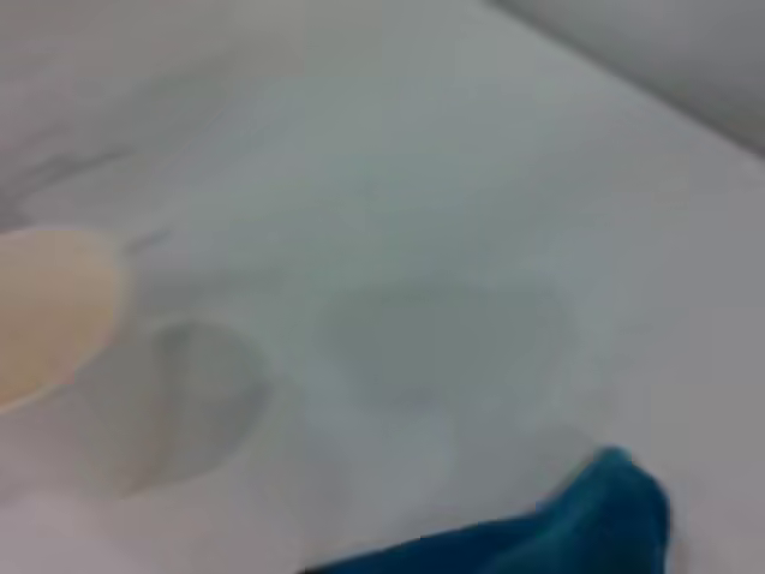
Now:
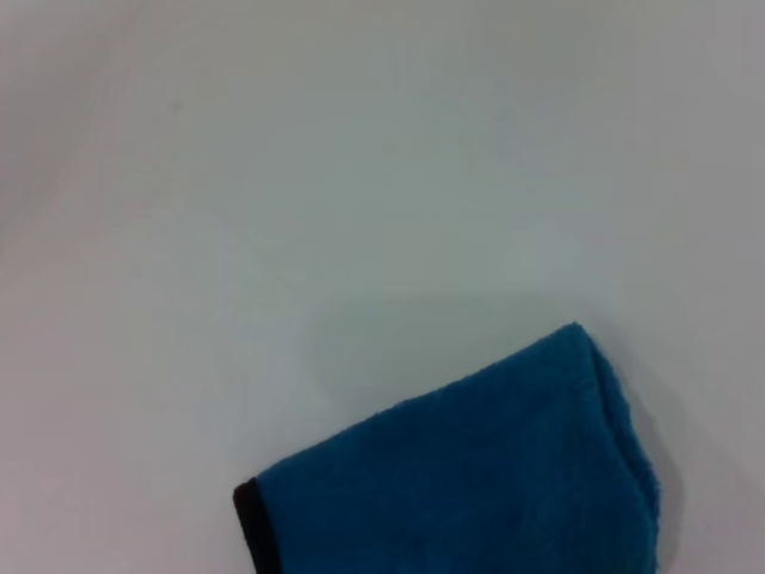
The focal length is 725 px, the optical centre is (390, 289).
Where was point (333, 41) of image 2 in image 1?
out of view
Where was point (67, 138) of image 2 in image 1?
[514, 411]
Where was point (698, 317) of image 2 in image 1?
out of view
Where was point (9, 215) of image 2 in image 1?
[427, 497]
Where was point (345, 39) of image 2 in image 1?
out of view
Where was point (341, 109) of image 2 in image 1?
out of view
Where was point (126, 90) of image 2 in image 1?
[600, 376]
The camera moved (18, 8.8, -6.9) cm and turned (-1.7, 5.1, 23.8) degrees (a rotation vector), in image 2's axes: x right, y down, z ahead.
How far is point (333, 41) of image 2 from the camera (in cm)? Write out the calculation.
Match in image 1: out of view, so can't triangulate
Depth by eye: about 32.7 cm
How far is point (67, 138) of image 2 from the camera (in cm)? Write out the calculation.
Match in image 1: (514, 411)
Lens distortion: small
With the camera's turn undone = (514, 411) rotated by (1.7, -5.1, -23.8) degrees = (483, 342)
Disparity in x = 483 - 67 = 416 px
Pixels from centre = 483 - 390 = 93 px
Depth = (focal length * move right - pixels from centre * move ahead) / disparity = (725 * 18 - 93 * (-6.9)) / 416 = (13050 - (-641.7)) / 416 = 13691.7 / 416 = 32.9 cm
